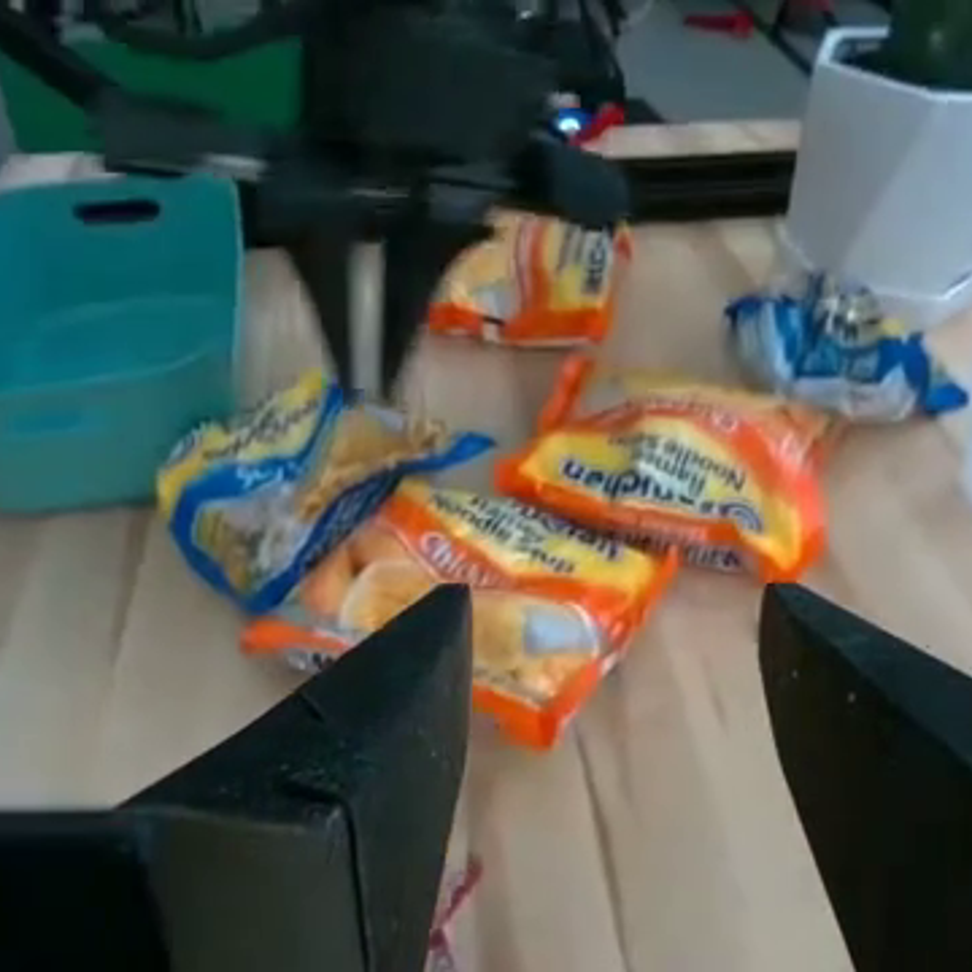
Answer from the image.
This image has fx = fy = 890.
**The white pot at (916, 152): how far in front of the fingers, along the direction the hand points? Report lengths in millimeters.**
around 393 mm

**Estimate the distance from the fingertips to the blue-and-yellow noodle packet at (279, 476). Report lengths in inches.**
around 11.1 in

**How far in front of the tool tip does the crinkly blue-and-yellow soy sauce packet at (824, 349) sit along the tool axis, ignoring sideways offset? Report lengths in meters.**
around 0.330 m

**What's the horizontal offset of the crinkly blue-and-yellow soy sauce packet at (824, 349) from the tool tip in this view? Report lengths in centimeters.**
12.2 cm to the right

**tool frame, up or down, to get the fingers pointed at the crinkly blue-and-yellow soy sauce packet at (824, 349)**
down

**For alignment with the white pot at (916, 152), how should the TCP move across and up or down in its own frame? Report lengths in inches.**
7.0 in to the right, 2.3 in up

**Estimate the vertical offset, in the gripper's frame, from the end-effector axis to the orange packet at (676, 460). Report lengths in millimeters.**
69 mm down

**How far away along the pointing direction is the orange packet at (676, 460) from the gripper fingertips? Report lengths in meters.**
around 0.271 m

